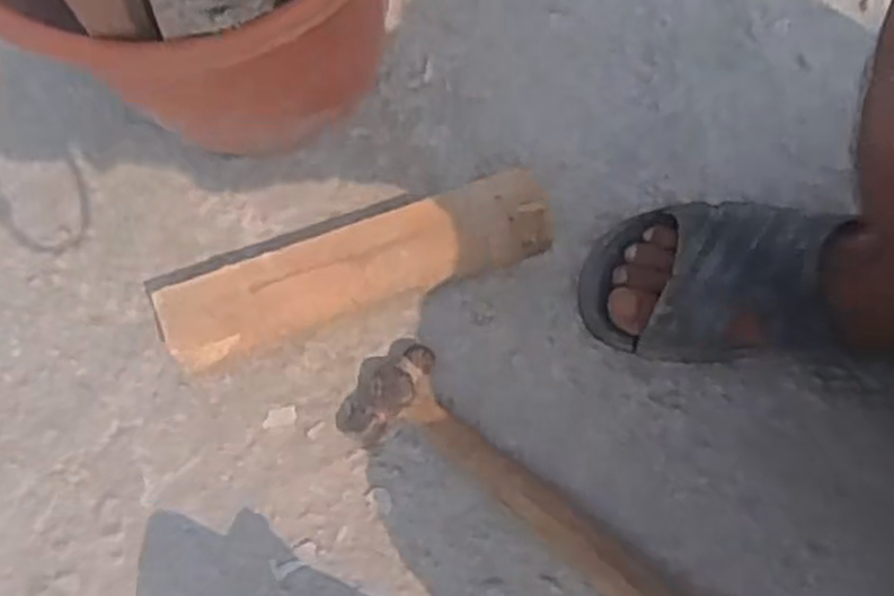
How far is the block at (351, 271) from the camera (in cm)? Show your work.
Edges: (160, 334), (547, 201)
Real size ≈ 28.2 cm
Size in the image = √((547 − 160)² + (334 − 201)²) = 409 px
Focal length ≈ 870 px
Depth = focal length × real size ÷ size in the image = 870 × 28.2 ÷ 409 = 60.0 cm
